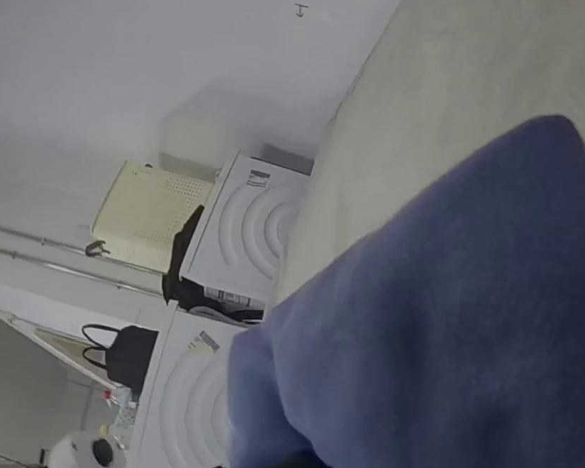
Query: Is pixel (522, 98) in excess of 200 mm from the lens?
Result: No
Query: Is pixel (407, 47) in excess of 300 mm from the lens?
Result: Yes
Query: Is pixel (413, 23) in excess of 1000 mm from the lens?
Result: No
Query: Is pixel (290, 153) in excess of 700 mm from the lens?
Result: Yes
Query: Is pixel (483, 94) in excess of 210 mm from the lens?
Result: No
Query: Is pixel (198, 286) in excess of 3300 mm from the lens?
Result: No
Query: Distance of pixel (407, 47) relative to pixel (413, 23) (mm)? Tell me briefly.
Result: Around 60 mm.
